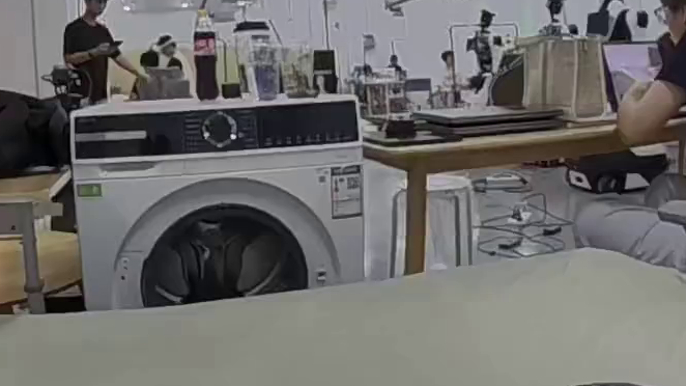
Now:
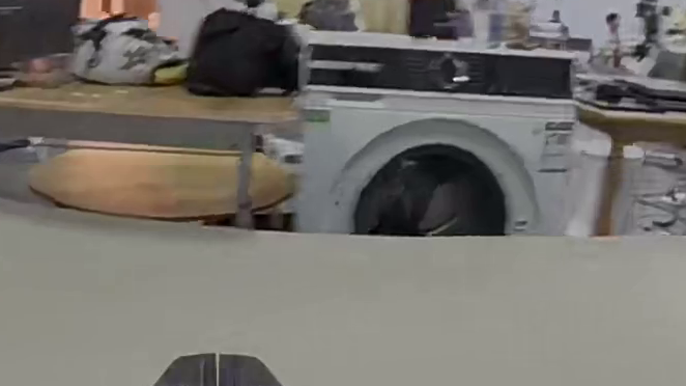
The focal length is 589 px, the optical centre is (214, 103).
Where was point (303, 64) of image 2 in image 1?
[71, 139]
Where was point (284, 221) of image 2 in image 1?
[75, 302]
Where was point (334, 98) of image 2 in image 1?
[104, 169]
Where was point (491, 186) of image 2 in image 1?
[289, 239]
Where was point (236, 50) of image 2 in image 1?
[1, 130]
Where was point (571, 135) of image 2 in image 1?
[361, 177]
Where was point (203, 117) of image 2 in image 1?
out of view
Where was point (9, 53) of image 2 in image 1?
out of view
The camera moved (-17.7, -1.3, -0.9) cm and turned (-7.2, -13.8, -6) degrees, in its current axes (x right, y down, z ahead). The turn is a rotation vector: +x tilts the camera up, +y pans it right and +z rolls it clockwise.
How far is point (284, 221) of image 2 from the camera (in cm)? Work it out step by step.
In image 1: (75, 302)
Lens distortion: too large to triangulate
Depth by eye: about 126.2 cm
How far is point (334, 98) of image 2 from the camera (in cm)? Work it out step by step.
In image 1: (104, 169)
Lens distortion: small
Corrected for the turn = (104, 169) rotated by (7.2, 13.8, 6) degrees = (245, 90)
Parallax in x = 245 - 334 = -89 px
Pixels from centre = 245 - 214 = 31 px
Depth = (focal length * move right - pixels from centre * move ahead) / parallax = (589 * (-17.7) - 31 * (-0.9)) / (-89) = (-10425.3 - (-27.9)) / (-89) = -10397.4 / (-89) = 116.8 cm
